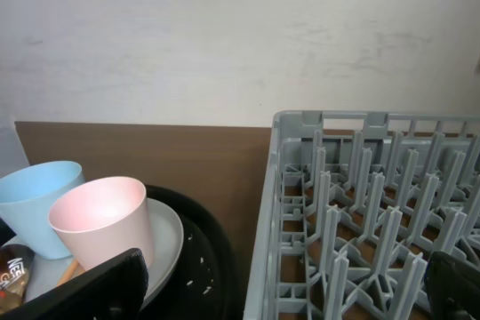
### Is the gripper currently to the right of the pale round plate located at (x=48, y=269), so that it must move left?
Yes.

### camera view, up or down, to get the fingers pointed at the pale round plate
down

